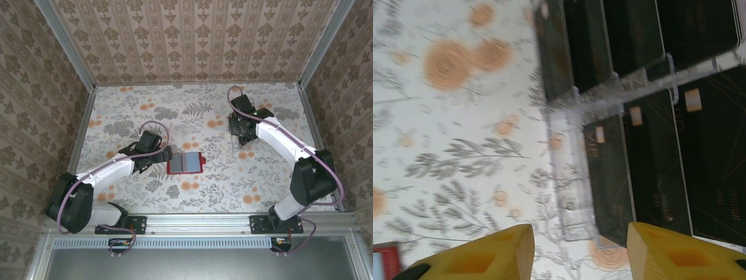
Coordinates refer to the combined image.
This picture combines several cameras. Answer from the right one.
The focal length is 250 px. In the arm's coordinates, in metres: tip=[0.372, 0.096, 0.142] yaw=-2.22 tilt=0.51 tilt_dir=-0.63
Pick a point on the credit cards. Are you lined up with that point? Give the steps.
Credit cards: pixel (715, 172)
Going straight down, the gripper lands at: (581, 191)
Gap right in the picture ≈ 0.067 m
Gap up in the picture ≈ 0.021 m
Picture right, in the arm's axes = (cos(yaw), sin(yaw)) = (cos(-2.22), sin(-2.22)) = (-0.605, -0.797)
Picture up, in the arm's axes = (-sin(yaw), cos(yaw)) = (0.797, -0.605)
Move = gap right * picture right + gap up * picture up = 0.067 * (-0.605, -0.797) + 0.021 * (0.797, -0.605) = (-0.024, -0.066) m
Target = tip + move = (0.372, 0.096) + (-0.024, -0.066) = (0.348, 0.030) m
Distance to move = sqrt((-0.024)^2 + (-0.066)^2) = 0.070 m
Lined up (within 0.02 m)? 0.070 >= 0.02, so no
